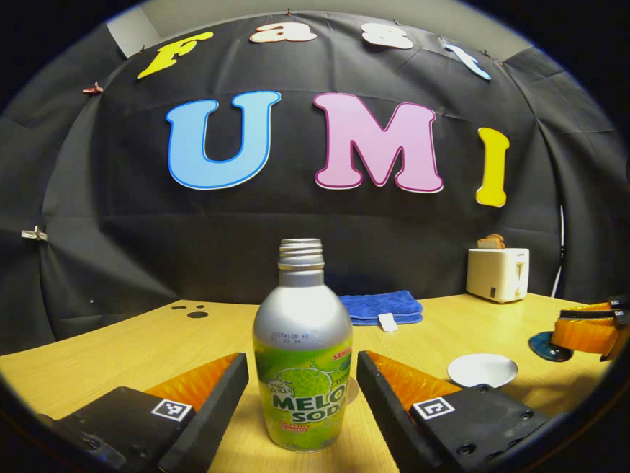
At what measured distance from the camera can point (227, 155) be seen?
0.520 metres

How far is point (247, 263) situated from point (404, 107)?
0.671 m

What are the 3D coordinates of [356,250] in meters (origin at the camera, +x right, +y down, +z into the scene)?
(0.108, 0.040, 0.584)

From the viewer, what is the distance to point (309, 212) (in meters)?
0.563

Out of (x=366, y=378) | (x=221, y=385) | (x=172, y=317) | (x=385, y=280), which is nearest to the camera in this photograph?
(x=221, y=385)

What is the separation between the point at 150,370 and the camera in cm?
21.8

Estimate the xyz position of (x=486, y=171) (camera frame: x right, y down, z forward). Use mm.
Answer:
(557, -250, 569)

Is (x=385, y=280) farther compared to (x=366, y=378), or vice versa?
(x=385, y=280)

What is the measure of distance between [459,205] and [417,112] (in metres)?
0.334

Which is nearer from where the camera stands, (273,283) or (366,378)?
(366,378)

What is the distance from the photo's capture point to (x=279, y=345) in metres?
0.114

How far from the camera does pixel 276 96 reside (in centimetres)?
51.4

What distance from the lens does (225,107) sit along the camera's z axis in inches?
20.03

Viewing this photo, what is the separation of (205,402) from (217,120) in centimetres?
65.9

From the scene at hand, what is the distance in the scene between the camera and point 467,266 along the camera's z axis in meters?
0.620

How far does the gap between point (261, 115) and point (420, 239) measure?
0.564 metres

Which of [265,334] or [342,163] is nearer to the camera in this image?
[265,334]

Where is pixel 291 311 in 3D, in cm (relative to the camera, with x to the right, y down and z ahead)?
(-1.3, 4.7, 12.3)

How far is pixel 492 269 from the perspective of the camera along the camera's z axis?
50.1 centimetres

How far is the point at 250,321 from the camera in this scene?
474 mm

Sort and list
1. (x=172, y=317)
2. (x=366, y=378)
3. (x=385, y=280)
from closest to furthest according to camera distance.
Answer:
1. (x=366, y=378)
2. (x=172, y=317)
3. (x=385, y=280)

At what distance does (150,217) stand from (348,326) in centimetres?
63.8

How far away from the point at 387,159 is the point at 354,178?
0.108 meters
